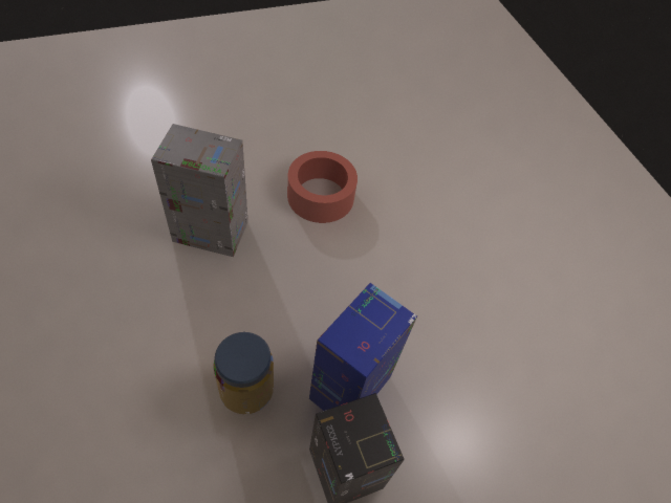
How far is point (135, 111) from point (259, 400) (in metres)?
0.569

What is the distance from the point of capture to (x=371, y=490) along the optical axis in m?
0.622

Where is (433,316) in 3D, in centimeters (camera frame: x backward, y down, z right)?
(-77.6, 9.1, 13.6)

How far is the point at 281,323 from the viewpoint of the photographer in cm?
75.0

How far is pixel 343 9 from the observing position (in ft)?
3.855

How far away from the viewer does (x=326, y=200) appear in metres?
0.815

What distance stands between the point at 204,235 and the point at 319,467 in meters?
0.344

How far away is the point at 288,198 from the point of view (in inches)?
33.82

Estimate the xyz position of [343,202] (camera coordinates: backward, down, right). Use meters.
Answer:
(-0.828, -0.072, 0.012)

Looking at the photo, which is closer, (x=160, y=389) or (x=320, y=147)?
(x=160, y=389)

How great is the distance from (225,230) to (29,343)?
0.281m

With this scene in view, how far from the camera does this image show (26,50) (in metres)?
1.015

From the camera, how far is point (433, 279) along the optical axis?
81.1cm

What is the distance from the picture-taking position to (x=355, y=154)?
3.083 ft

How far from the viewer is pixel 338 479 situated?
1.727 ft

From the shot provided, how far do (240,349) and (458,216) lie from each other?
432 millimetres

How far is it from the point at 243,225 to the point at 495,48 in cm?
67.9

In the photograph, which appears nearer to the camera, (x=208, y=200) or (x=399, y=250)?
(x=208, y=200)

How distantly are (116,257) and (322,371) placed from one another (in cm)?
36.6

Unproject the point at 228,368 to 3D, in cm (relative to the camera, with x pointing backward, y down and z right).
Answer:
(-60.4, 12.6, -11.6)

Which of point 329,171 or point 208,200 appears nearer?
point 208,200

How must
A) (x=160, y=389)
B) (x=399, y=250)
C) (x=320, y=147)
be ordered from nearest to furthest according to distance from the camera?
(x=160, y=389) < (x=399, y=250) < (x=320, y=147)

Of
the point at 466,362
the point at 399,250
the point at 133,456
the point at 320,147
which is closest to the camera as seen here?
the point at 133,456
